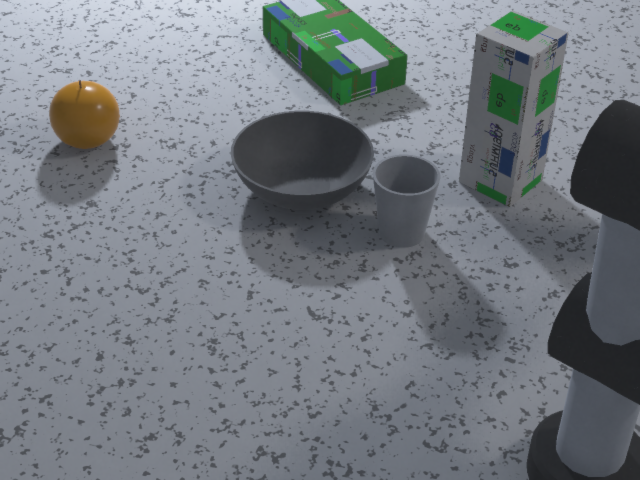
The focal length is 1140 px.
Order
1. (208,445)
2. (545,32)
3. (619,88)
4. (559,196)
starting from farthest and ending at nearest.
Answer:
1. (619,88)
2. (559,196)
3. (545,32)
4. (208,445)

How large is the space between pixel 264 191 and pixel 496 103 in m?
0.268

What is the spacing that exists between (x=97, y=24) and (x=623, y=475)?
0.985 meters

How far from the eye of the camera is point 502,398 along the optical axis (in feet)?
3.540

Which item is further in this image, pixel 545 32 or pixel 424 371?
pixel 545 32

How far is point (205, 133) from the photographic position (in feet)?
4.597

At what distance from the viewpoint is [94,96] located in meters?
1.330

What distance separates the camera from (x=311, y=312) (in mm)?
1164

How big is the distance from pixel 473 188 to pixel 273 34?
39.9 centimetres

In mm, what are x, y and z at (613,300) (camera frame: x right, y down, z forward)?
(214, 44, 834)

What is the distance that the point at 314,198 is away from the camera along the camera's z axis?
1233mm

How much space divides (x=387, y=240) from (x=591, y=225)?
9.17 inches

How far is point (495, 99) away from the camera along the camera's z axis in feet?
4.046

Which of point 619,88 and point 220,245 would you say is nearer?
point 220,245

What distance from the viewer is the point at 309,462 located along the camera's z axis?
1.018 metres

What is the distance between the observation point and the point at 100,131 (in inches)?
52.60

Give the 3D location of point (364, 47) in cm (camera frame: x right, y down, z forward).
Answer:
(5.7, -24.8, 147.4)

